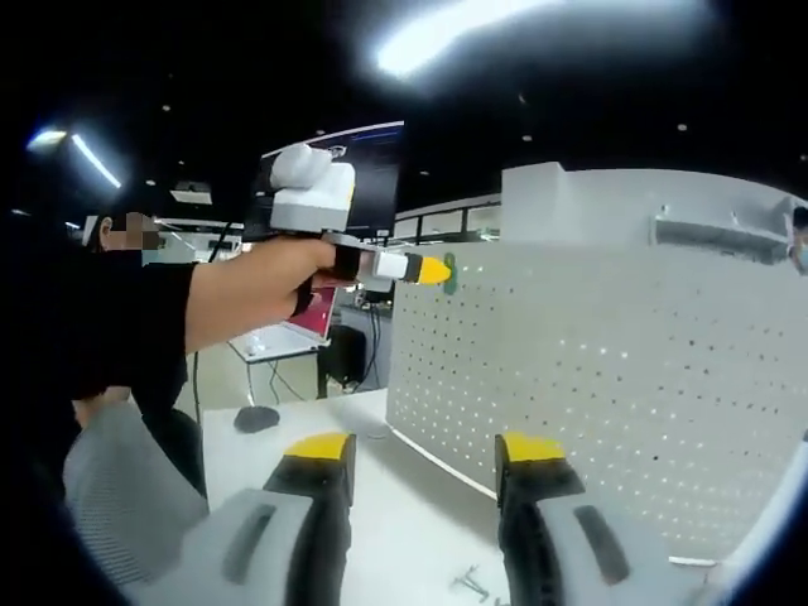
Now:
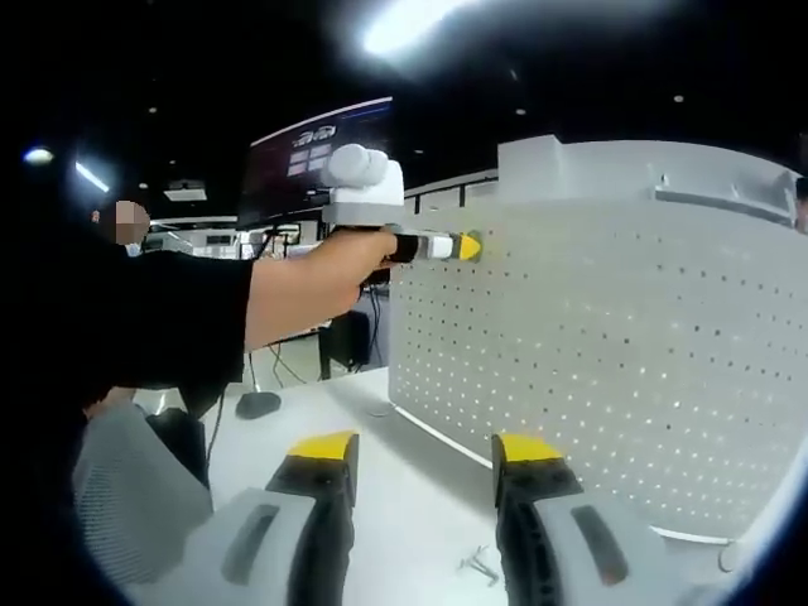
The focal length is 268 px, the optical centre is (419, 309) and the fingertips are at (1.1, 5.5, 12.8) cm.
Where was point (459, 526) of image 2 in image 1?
[453, 547]
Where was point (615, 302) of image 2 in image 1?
[608, 340]
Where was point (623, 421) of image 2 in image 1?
[613, 452]
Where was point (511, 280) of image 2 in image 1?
[506, 310]
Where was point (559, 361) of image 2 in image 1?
[553, 395]
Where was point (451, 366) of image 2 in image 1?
[450, 395]
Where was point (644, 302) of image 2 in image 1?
[636, 341]
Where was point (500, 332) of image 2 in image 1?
[499, 365]
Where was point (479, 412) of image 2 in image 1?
[475, 439]
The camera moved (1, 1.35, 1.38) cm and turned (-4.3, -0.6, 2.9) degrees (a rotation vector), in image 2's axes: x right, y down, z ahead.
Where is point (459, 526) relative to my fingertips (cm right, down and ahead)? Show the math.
In image 1: (453, 547)
Lens distortion: too large to triangulate
Depth ≈ 23.4 cm
Right of the camera ≈ 4.8 cm
Down from the camera ≈ 25.4 cm
From the fingertips = (right, down, depth) - fingertips = (4.8, 25.4, 23.4) - (1.1, 5.5, 12.8) = (3.7, 19.9, 10.6) cm
Between the fingers? no
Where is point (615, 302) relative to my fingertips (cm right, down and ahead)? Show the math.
In image 1: (608, 340)
Lens distortion: too large to triangulate
Depth ≈ 21.4 cm
Right of the camera ≈ 19.5 cm
Down from the camera ≈ -0.7 cm
From the fingertips = (right, down, depth) - fingertips = (19.5, -0.7, 21.4) - (1.1, 5.5, 12.8) = (18.4, -6.2, 8.6) cm
Between the fingers? no
